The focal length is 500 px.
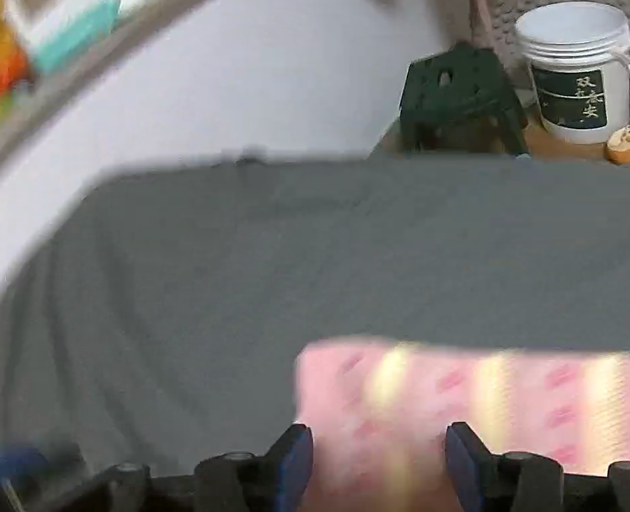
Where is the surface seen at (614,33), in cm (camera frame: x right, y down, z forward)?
(58.7, -48.5, 81.5)

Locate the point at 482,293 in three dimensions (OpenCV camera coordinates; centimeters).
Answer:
(8.2, 1.7, 23.4)

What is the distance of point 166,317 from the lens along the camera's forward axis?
345 mm

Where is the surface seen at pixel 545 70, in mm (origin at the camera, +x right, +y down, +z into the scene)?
(464, -404, 911)

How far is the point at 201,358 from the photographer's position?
0.982 feet

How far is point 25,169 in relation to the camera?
0.613 m

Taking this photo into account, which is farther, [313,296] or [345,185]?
[345,185]

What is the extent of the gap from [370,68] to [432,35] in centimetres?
32.4

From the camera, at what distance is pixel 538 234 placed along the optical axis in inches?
9.44

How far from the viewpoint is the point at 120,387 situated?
0.317 metres

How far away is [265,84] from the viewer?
3.017 feet

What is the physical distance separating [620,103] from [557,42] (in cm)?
20.5

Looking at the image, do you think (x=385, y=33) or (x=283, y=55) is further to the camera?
(x=385, y=33)

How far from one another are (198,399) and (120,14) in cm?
70.2

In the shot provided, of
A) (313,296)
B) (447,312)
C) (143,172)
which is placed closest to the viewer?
(447,312)

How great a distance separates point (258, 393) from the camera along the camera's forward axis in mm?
259

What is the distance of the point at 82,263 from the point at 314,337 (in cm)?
32.6

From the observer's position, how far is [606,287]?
200mm

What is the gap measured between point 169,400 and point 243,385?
0.184 ft

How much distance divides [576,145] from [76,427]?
105.1 cm

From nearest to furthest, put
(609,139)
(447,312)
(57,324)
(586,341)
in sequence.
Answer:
(586,341), (447,312), (57,324), (609,139)

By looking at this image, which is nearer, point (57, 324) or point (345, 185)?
point (345, 185)

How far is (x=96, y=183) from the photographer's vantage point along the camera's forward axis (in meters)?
0.633
